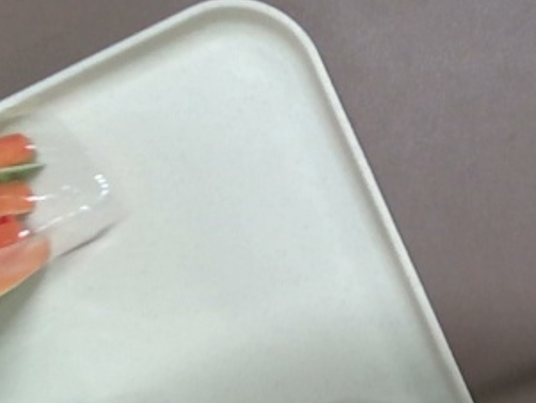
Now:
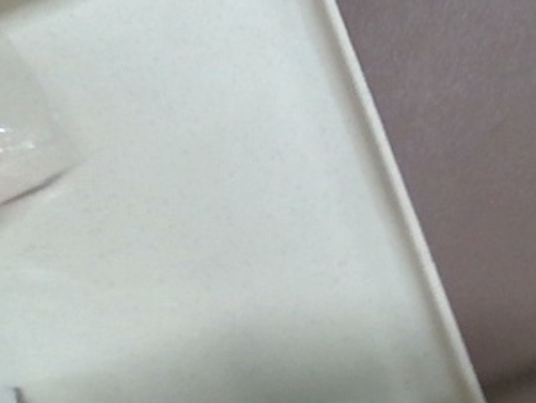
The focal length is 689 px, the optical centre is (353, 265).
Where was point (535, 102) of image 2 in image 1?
[502, 143]
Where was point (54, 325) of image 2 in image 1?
[111, 352]
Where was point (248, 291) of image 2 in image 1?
[270, 316]
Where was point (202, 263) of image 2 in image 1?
[230, 294]
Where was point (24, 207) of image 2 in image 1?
[81, 257]
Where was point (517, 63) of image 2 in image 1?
[484, 111]
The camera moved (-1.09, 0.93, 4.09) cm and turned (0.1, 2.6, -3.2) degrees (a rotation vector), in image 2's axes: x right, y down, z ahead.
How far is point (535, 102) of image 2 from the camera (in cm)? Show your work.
Same point in image 1: (502, 143)
Lens distortion: small
Corrected for the turn = (502, 143) rotated by (-0.1, -2.6, 3.2) degrees = (476, 153)
Shift in x = 476 - 535 = -59 px
Pixels from centre = 476 - 353 = 123 px
Depth = (focal length * move right - pixels from centre * move ahead) / shift = (689 * (-1.09) - 123 * 4.09) / (-59) = (-751.01 - 503.07) / (-59) = -1254.08 / (-59) = 21.3 cm
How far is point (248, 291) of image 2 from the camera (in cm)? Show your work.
Same point in image 1: (270, 316)
Lens distortion: small
Corrected for the turn = (270, 316) rotated by (-0.1, -2.6, 3.2) degrees = (235, 312)
Shift in y = 312 - 291 = 21 px
Pixels from centre = 312 - 265 = 47 px
Depth = (focal length * move down - pixels from centre * move ahead) / shift = (689 * 0.93 - 47 * 4.09) / 21 = (640.77 - 192.23) / 21 = 448.54 / 21 = 21.4 cm
